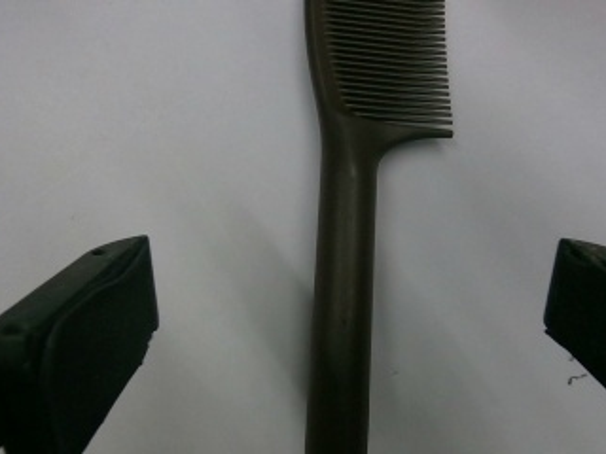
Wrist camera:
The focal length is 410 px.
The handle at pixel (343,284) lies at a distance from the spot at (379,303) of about 2.0 cm.
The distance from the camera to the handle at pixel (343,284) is 12.7 cm.
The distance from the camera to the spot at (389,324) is 13.8 cm.
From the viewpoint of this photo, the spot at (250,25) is 15.1 cm away.
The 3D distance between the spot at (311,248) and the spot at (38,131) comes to 10.6 cm.
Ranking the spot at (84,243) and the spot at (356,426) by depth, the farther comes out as the spot at (84,243).
